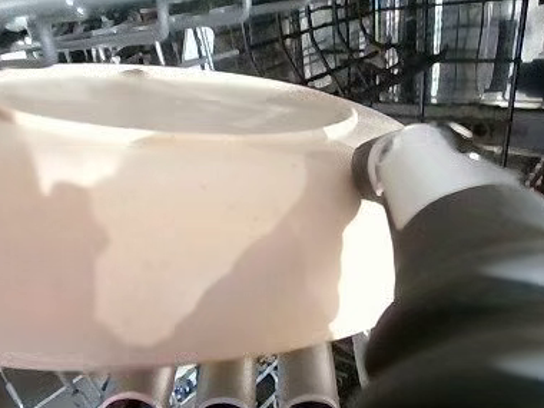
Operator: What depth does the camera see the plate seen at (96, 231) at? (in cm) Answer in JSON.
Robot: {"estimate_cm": 8.7}
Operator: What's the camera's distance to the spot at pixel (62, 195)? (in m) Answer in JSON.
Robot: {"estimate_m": 0.087}
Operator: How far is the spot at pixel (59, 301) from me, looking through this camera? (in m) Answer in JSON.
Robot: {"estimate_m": 0.084}
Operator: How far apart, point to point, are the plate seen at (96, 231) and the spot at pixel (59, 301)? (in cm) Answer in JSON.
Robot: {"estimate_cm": 1.5}
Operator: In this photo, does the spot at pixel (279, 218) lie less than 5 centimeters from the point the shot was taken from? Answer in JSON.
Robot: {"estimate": false}
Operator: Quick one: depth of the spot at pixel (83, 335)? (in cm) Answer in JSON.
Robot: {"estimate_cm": 8.4}
